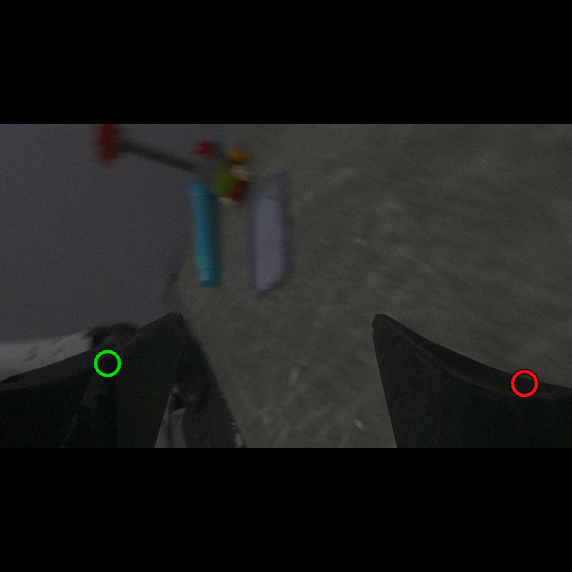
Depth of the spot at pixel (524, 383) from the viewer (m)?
0.071 meters

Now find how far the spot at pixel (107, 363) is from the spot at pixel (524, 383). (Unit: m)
0.104 meters

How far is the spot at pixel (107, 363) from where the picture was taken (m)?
0.089 meters

